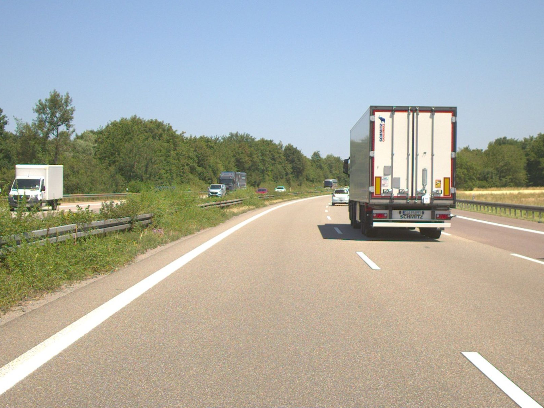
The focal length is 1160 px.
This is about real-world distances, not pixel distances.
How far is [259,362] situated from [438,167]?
2409cm

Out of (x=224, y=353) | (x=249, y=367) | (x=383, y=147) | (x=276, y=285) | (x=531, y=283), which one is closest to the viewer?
(x=249, y=367)

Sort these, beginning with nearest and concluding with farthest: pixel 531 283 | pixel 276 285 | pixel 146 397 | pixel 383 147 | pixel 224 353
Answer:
pixel 146 397
pixel 224 353
pixel 276 285
pixel 531 283
pixel 383 147

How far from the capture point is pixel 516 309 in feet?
49.1

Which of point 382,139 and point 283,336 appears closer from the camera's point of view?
point 283,336

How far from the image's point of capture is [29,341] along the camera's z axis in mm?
11408

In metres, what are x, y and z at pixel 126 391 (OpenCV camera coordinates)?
(-1.09, 1.40, 8.77)

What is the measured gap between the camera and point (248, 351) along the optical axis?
425 inches

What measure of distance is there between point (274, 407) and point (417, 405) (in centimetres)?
101

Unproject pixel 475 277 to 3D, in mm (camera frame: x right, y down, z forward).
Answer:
(3534, 1278, 20208)

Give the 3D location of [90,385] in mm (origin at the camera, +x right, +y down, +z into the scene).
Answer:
(-1394, 1390, 8990)

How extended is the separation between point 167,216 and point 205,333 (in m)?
26.8

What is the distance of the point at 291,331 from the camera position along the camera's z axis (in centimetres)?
1232

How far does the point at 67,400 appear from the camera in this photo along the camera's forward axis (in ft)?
27.5

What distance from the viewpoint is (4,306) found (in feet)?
46.2

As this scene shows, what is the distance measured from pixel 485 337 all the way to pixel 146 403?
197 inches

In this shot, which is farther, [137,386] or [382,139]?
[382,139]

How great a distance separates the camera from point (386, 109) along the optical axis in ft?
109

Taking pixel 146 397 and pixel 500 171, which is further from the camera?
pixel 500 171

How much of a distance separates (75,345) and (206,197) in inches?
1676

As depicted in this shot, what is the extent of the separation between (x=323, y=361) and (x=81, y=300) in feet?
19.6

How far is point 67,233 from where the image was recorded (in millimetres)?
21630

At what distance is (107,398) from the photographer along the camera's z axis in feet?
27.4
